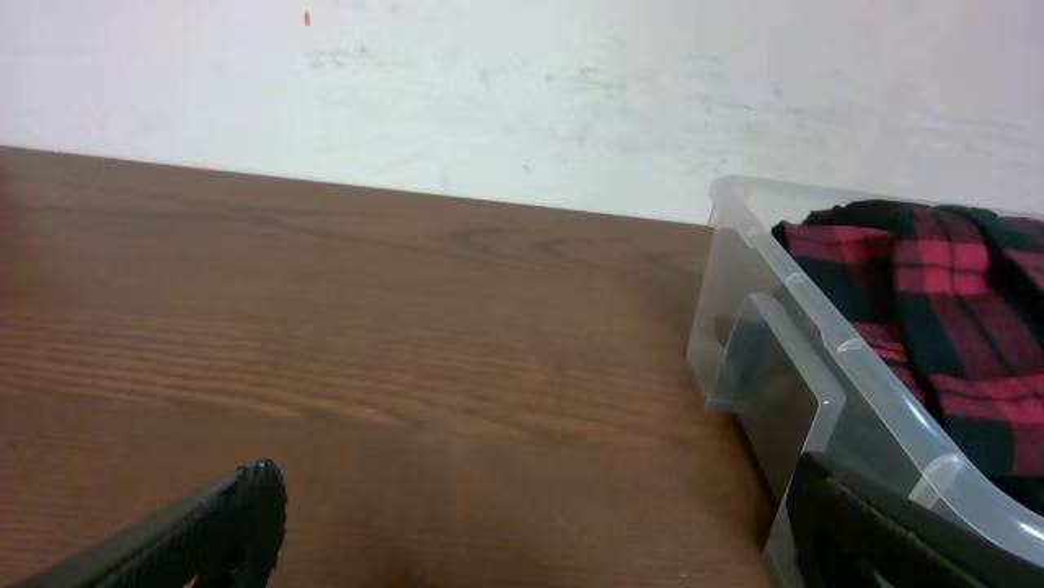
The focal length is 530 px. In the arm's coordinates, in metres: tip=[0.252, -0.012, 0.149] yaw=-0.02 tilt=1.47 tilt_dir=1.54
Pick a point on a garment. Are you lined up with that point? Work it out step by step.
Garment: at (925, 271)
Where the gripper would land, going straight down: below the image
Gap right in the image ≈ 0.202 m
Gap up in the image ≈ 0.165 m
Image right, in the arm's axes = (cos(yaw), sin(yaw)) = (cos(-0.02), sin(-0.02)) = (1.000, -0.020)
Image up, in the arm's axes = (-sin(yaw), cos(yaw)) = (0.020, 1.000)
Move = gap right × image right + gap up × image up = 0.202 × (1.000, -0.020) + 0.165 × (0.020, 1.000) = (0.205, 0.161) m
Goal = tip + move = (0.252, -0.012) + (0.205, 0.161) = (0.457, 0.149) m
Length of the move = √(0.205² + 0.161²) = 0.261 m
Lined up (within 0.02 m)? 0.261 ≥ 0.02, so no
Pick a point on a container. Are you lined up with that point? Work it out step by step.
Container: at (785, 366)
Where the gripper would land, going straight down: below the image
Gap right in the image ≈ 0.146 m
Gap up in the image ≈ 0.150 m
Image right, in the arm's axes = (cos(yaw), sin(yaw)) = (cos(-0.02), sin(-0.02)) = (1.000, -0.020)
Image up, in the arm's axes = (-sin(yaw), cos(yaw)) = (0.020, 1.000)
Move = gap right × image right + gap up × image up = 0.146 × (1.000, -0.020) + 0.150 × (0.020, 1.000) = (0.149, 0.147) m
Goal = tip + move = (0.252, -0.012) + (0.149, 0.147) = (0.401, 0.135) m
Length of the move = √(0.149² + 0.147²) = 0.209 m
Lined up (within 0.02 m)? 0.209 ≥ 0.02, so no
